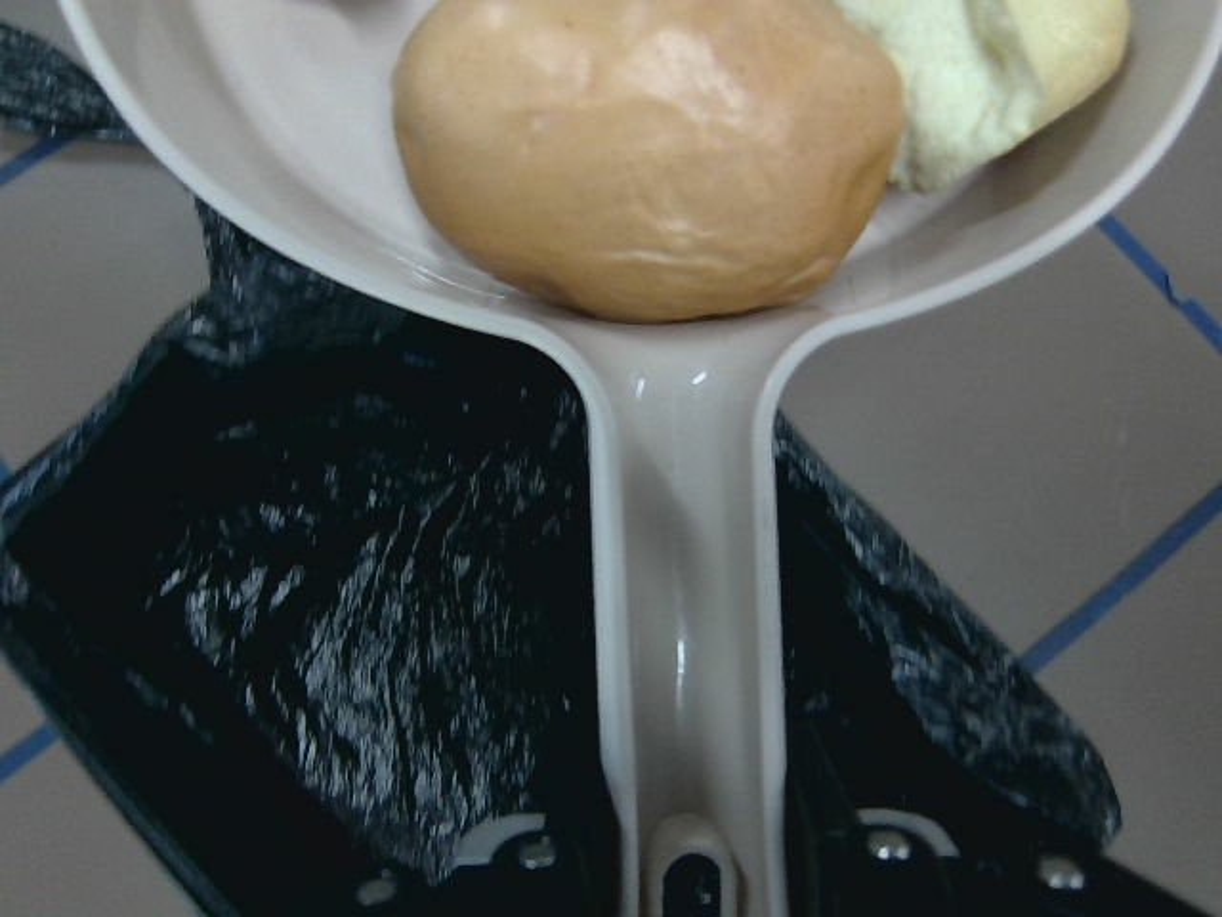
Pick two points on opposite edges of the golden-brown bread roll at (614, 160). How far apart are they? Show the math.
Real size ≈ 10.9 cm
Endpoints: (403, 160), (890, 160)
Size in the image = 890 - 403 = 487 px
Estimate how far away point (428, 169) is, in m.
0.20
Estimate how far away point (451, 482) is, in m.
0.36
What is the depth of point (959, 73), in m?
0.20
